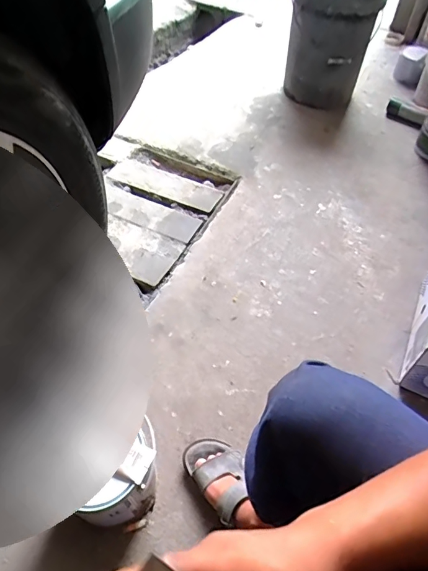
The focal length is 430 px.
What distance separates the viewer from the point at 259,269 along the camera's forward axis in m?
1.146

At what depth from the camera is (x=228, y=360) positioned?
96.4 centimetres

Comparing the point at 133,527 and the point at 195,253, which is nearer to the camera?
the point at 133,527

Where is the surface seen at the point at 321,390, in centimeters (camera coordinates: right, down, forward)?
(10.4, 10.1, 40.5)

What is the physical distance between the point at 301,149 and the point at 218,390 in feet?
3.307

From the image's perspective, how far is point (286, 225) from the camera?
125.1cm

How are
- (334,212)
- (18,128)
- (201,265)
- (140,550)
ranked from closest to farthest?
(18,128)
(140,550)
(201,265)
(334,212)

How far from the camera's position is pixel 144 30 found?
876 mm

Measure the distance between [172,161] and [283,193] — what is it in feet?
1.303

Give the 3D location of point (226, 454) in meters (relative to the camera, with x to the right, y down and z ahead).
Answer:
(0.023, 0.315, 0.781)

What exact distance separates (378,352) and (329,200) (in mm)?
540

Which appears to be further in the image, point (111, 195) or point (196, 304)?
point (111, 195)

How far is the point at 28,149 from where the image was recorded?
2.118 feet

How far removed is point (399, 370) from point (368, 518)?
0.732 metres

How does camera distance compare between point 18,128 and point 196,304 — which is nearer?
point 18,128

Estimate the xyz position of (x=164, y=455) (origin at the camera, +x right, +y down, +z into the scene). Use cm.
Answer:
(-9.8, 33.4, 82.7)

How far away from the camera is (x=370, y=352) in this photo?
38.53 inches

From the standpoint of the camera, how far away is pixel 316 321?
1.038 m

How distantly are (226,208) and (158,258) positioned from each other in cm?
27.9

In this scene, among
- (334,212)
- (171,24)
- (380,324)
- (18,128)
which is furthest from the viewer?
(171,24)

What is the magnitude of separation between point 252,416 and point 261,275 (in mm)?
393

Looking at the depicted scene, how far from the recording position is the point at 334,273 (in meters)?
1.132

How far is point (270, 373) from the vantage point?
94.6cm
